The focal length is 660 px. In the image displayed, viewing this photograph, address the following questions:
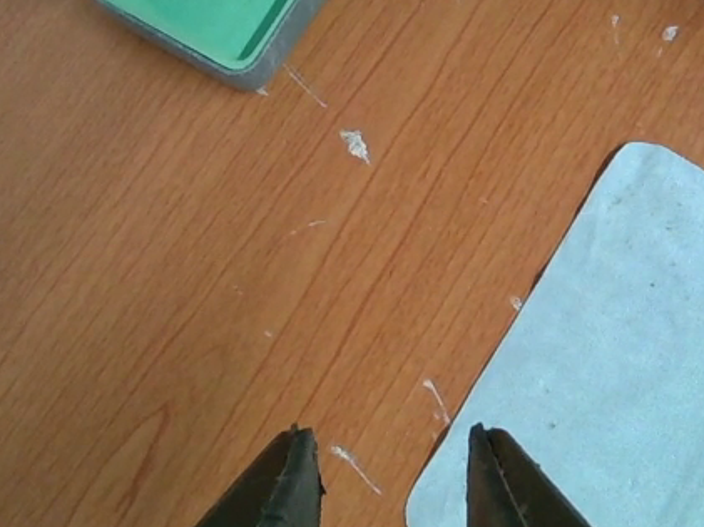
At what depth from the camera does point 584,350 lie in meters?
0.190

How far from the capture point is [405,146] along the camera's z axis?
206 mm

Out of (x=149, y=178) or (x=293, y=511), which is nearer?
(x=293, y=511)

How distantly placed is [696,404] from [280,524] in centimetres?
15.2

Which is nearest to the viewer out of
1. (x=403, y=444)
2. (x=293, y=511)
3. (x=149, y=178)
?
(x=293, y=511)

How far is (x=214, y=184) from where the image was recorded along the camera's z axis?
209 millimetres

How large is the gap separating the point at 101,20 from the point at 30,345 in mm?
110

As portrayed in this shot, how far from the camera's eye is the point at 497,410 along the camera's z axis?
19.0 cm

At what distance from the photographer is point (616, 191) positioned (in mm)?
197

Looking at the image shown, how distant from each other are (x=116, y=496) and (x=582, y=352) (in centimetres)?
14.2

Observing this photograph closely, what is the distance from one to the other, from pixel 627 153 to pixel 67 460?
0.633ft

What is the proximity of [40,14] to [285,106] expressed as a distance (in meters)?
0.093

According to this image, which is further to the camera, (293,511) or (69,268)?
(69,268)

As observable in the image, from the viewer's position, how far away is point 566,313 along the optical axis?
0.193m

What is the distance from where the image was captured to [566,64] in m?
0.206

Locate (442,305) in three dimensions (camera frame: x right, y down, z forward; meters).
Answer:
(0.027, 0.012, 0.197)

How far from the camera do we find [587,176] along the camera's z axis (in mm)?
199

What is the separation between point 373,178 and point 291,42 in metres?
0.052

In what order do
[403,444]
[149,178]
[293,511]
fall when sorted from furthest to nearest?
[149,178]
[403,444]
[293,511]

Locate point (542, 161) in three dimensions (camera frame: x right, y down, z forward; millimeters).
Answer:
(60, -32, 201)

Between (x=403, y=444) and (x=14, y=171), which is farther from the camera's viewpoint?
(x=14, y=171)

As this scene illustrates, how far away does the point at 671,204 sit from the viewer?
19.5 centimetres

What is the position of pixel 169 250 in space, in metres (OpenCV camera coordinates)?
(-0.057, -0.004, 0.207)
